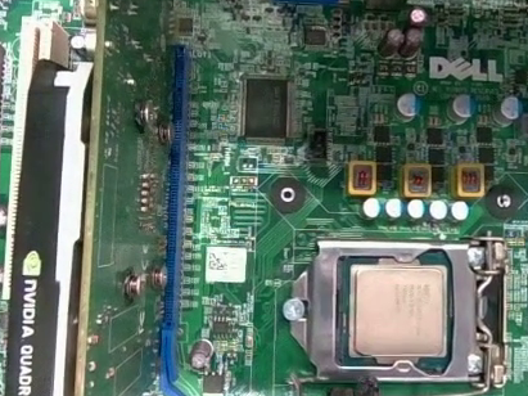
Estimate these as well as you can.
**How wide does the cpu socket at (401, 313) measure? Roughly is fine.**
about 46 millimetres

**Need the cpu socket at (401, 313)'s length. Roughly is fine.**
about 68 millimetres

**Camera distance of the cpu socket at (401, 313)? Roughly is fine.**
about 167 millimetres

